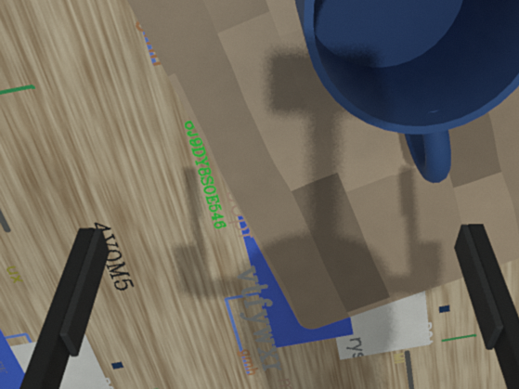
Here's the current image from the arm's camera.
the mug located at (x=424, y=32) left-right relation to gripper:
right
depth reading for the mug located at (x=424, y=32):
10.0 in
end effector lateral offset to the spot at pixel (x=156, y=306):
3.1 in to the left
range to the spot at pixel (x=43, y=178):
11.1 in
